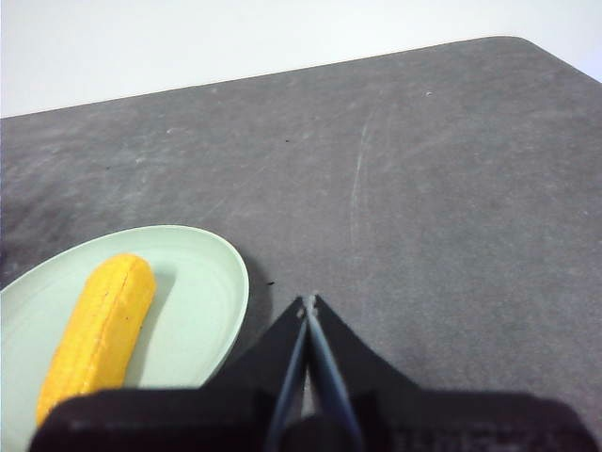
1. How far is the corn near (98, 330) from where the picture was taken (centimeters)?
about 24.8cm
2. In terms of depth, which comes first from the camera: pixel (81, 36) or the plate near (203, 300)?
the plate near (203, 300)
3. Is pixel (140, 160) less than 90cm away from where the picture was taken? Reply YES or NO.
YES
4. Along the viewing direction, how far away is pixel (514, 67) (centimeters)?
about 58.8cm
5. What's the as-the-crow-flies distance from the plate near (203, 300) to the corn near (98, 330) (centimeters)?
about 7.3cm
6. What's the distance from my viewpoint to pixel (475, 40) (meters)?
about 0.721m
